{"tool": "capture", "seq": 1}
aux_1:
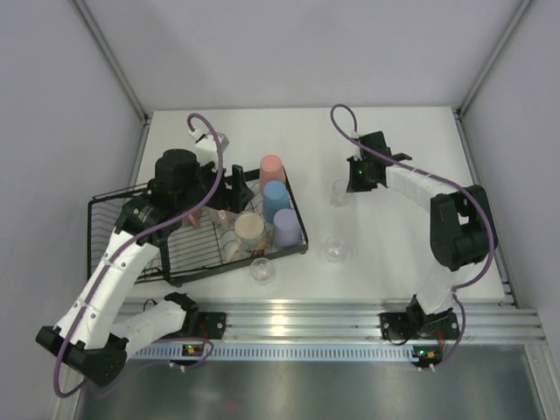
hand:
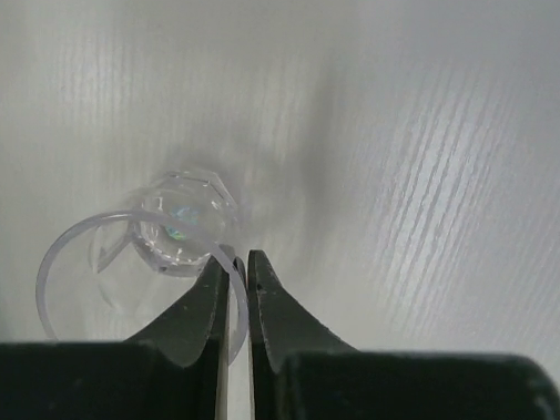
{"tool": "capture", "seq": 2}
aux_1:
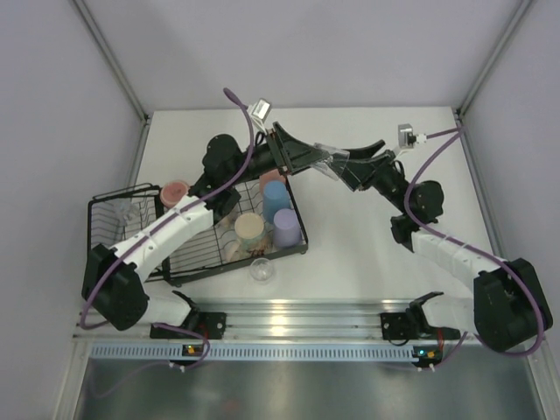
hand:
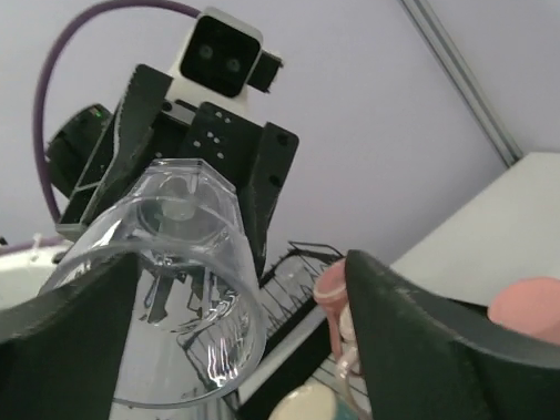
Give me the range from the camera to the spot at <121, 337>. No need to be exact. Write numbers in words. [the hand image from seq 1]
two hundred twenty-six millimetres
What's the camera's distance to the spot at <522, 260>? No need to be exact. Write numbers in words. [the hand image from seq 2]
six hundred fifteen millimetres
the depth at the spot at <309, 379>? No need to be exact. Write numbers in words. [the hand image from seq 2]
six hundred fifty millimetres
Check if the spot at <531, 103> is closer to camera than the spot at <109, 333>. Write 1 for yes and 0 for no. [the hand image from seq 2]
0
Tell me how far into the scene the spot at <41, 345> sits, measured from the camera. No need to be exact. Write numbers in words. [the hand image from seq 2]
seventy-four millimetres
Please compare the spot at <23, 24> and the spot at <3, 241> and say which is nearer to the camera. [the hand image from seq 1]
the spot at <23, 24>
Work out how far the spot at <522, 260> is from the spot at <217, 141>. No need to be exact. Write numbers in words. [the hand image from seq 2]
five hundred thirty-four millimetres
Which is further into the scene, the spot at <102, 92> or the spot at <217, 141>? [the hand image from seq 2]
the spot at <102, 92>
